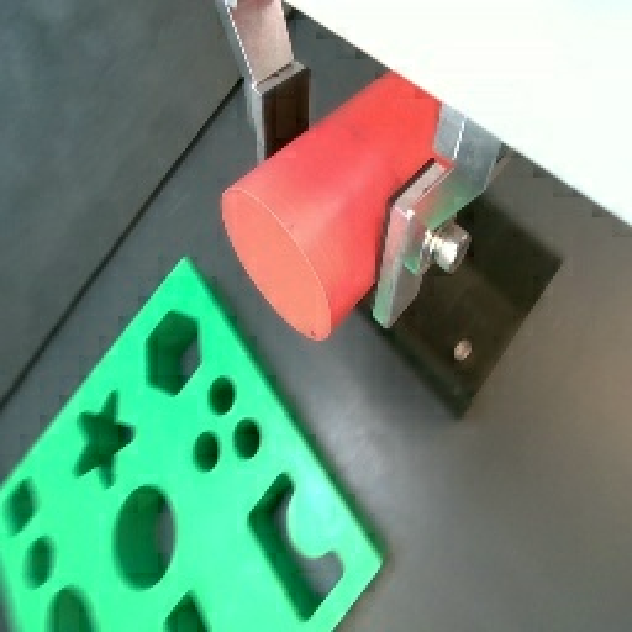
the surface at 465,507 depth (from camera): 27 cm
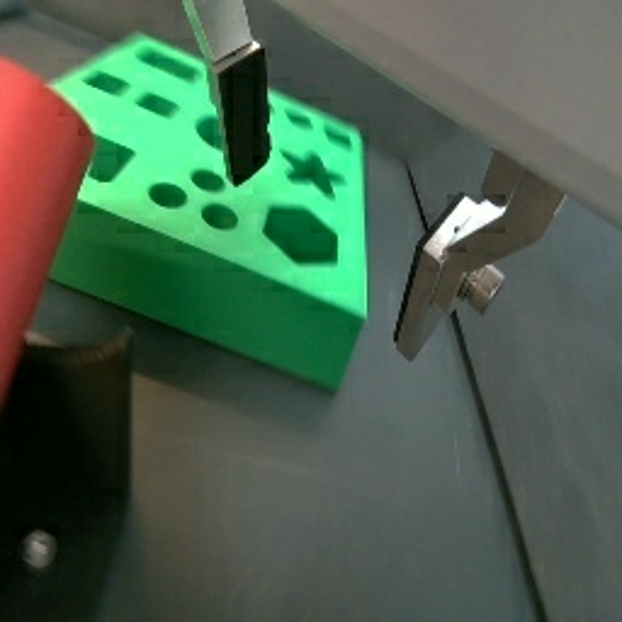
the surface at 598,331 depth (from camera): 25 cm
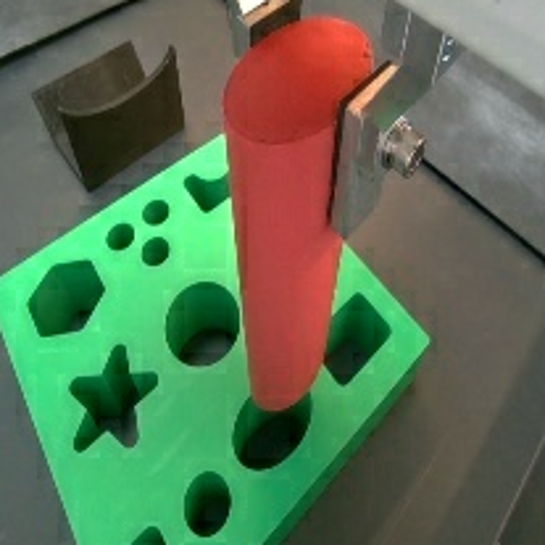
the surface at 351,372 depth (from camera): 33 cm
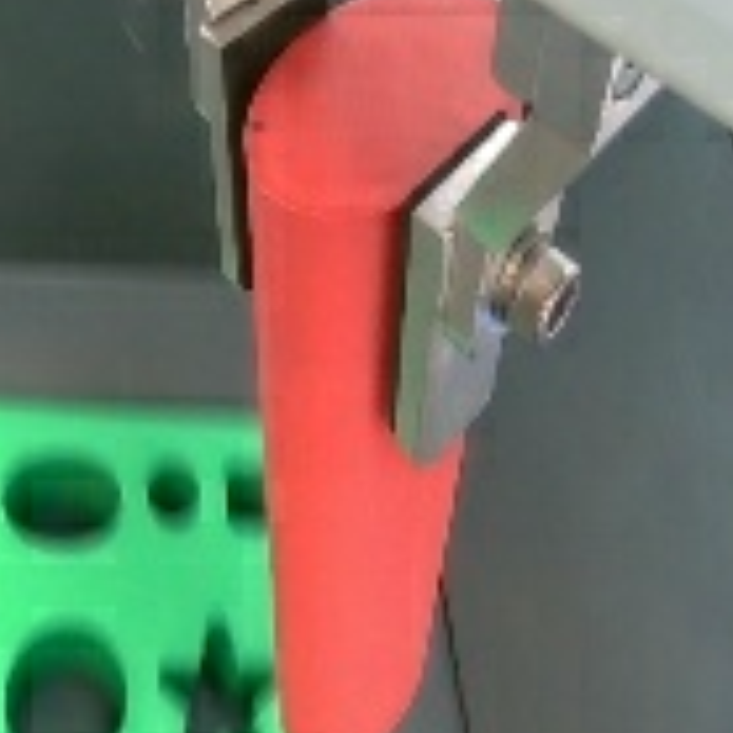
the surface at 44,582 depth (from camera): 36 cm
